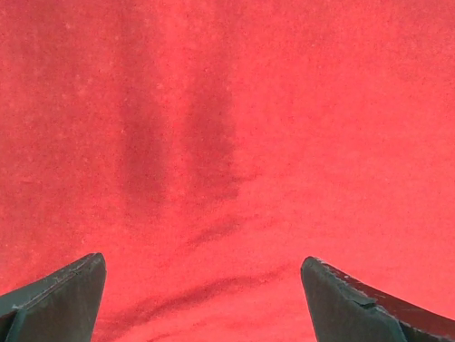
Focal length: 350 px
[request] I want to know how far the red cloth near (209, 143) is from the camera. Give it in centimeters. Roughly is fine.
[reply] From the look of it, the red cloth is 22 cm from the camera.
